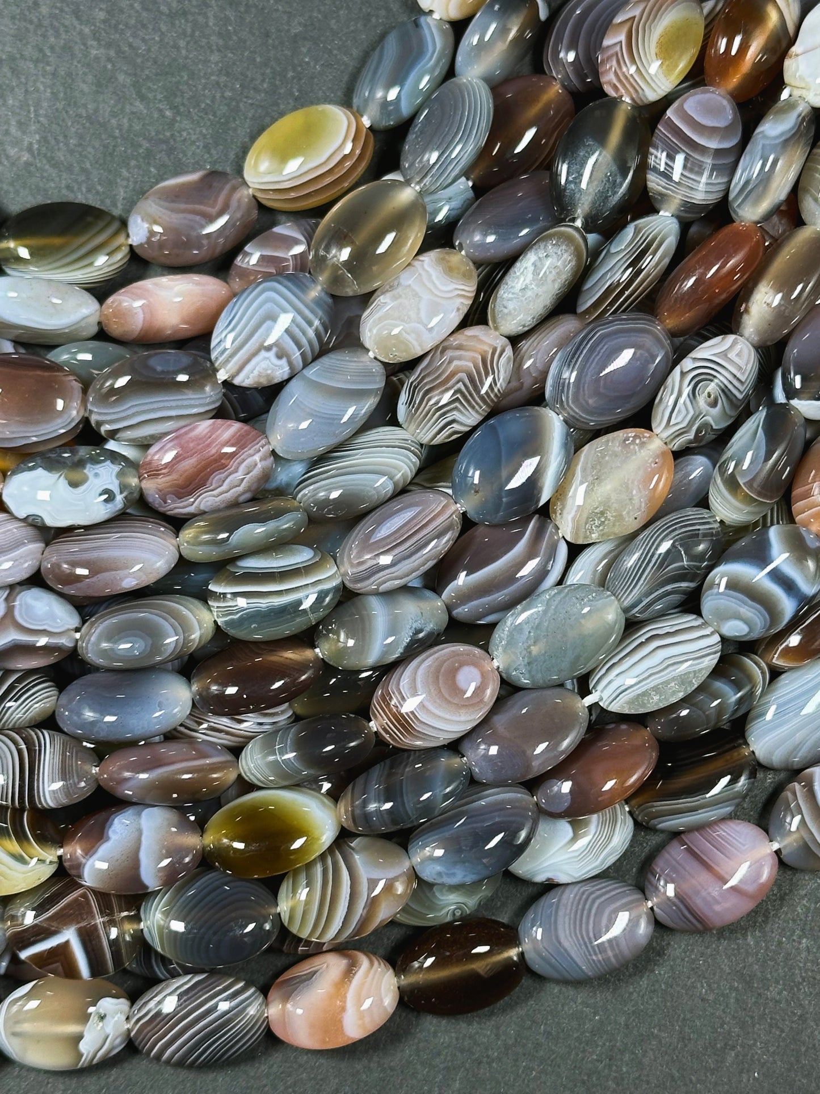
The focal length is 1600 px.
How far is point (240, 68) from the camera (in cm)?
20.5
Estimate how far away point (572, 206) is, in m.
0.20
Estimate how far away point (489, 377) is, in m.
0.20
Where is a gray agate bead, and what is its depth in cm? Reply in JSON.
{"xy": [585, 930], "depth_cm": 21.4}
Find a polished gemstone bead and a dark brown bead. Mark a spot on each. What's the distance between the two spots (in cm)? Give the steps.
Polished gemstone bead: at (131, 848), depth ≈ 20.3 cm
Dark brown bead: at (461, 967), depth ≈ 21.2 cm
Gap across the image ≈ 4.5 cm
Depth gap = 21.2 - 20.3 = 0.9 cm
Distance = sqrt(gap across the image^2 + depth gap^2) = sqrt(4.5^2 + 0.9^2) = 4.6 cm
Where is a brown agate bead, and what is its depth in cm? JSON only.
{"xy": [165, 307], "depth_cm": 20.3}
